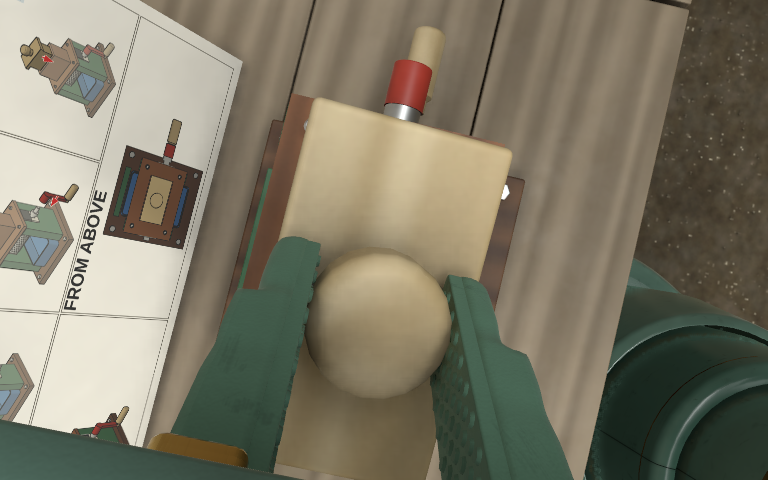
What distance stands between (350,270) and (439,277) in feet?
0.130

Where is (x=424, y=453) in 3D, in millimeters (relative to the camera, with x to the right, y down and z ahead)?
(11, 57, 162)

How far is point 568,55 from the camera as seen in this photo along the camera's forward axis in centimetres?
48.2

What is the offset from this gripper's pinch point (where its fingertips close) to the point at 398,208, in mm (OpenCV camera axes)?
(6, -21, 4)

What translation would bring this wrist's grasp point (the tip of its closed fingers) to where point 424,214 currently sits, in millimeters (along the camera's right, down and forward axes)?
(13, -20, 4)

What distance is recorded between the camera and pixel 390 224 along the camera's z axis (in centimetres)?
15.6

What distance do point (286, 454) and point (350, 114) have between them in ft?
0.295

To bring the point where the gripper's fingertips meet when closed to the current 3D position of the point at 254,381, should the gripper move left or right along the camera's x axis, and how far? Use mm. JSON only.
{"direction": "left", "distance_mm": 18}

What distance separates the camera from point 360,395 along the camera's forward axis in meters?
0.128

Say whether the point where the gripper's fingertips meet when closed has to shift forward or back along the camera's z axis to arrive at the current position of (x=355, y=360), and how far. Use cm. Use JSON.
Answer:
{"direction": "back", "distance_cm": 2.7}

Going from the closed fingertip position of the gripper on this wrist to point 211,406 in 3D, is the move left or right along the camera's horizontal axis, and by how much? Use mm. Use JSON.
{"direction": "left", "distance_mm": 23}

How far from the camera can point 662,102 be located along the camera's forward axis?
1.572ft

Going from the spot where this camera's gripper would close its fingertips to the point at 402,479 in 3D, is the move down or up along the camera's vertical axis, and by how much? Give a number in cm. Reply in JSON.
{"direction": "down", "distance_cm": 5.1}

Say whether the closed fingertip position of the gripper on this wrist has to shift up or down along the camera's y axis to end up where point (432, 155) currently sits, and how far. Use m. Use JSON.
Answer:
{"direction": "up", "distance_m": 0.035}

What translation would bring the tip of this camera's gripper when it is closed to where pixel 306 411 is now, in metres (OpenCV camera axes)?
(-0.018, 0.032, 0.006)

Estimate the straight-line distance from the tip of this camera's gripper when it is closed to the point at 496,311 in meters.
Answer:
0.336

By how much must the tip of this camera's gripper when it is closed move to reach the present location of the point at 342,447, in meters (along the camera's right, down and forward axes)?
(-0.009, 0.042, 0.008)

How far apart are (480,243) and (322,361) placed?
0.056 metres

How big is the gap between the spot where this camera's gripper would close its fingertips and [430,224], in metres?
0.023

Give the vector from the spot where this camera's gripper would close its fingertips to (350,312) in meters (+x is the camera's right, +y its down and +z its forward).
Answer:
(-0.005, 0.002, -0.027)
